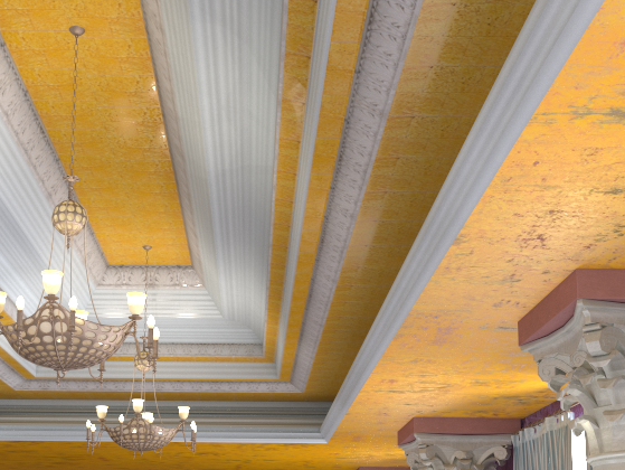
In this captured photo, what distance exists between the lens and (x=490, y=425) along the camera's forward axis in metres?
9.38

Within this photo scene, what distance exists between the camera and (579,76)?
3.10 metres

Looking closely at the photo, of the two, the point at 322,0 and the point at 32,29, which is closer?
the point at 322,0

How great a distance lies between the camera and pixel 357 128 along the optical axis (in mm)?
4802

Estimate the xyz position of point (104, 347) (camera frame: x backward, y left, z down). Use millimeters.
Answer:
(-5254, 1155, 614)

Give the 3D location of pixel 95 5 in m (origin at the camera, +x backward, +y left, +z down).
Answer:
(-5.77, 1.25, -1.29)

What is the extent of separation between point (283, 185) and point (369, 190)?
0.86 meters

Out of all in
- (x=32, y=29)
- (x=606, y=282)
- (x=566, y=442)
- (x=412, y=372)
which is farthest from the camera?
(x=566, y=442)

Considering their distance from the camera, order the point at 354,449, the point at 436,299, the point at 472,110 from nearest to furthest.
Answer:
1. the point at 472,110
2. the point at 436,299
3. the point at 354,449

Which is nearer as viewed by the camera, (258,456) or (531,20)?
(531,20)

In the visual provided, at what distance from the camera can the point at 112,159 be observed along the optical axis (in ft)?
25.4

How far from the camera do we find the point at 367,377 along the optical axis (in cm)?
750

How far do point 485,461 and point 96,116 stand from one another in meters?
5.10

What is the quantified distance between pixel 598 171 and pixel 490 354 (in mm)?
3111

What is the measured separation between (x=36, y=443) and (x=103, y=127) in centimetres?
558

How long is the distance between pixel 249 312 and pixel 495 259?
562 centimetres

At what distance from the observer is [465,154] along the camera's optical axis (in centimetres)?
388

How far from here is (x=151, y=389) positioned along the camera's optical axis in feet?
36.1

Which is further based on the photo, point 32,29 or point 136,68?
point 136,68

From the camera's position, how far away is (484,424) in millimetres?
9380

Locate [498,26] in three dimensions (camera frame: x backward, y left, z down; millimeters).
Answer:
(-3898, -691, -761)

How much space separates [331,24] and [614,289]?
1963 mm

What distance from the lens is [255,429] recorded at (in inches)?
439
